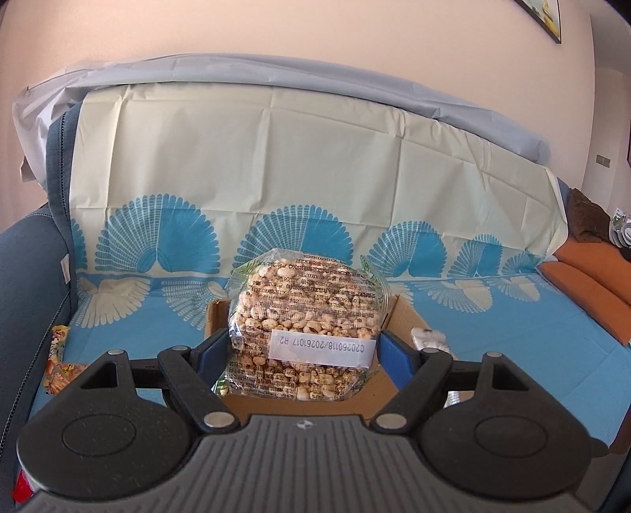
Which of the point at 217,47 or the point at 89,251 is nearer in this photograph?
the point at 89,251

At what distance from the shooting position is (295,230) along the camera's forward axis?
0.608m

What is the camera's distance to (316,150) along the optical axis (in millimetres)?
576

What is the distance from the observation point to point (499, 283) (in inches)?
31.33

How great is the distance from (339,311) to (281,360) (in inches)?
1.39

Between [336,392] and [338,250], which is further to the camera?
[338,250]

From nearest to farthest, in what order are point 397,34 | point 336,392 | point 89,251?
point 336,392 < point 89,251 < point 397,34

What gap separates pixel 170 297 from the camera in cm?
52.8

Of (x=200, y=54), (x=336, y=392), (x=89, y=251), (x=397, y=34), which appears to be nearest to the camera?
(x=336, y=392)

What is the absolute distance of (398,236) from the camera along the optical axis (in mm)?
692

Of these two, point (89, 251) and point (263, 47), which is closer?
point (89, 251)

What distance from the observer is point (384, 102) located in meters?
0.611

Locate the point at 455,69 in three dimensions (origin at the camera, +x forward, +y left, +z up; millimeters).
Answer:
(718, -490, 641)

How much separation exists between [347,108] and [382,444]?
0.650m

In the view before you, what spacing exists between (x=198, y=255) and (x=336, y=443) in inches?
21.67

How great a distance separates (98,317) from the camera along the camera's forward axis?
0.436 meters

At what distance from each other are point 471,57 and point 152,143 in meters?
1.032

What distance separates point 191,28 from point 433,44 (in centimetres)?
71.1

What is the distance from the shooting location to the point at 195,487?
0.126 ft

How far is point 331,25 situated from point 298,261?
0.775 m

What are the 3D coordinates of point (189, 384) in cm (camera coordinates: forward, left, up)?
(7.3, 3.3, -3.4)

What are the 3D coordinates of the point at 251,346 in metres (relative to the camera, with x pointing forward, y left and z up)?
(0.132, 0.026, -0.039)

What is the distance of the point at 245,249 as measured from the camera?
1.904 ft
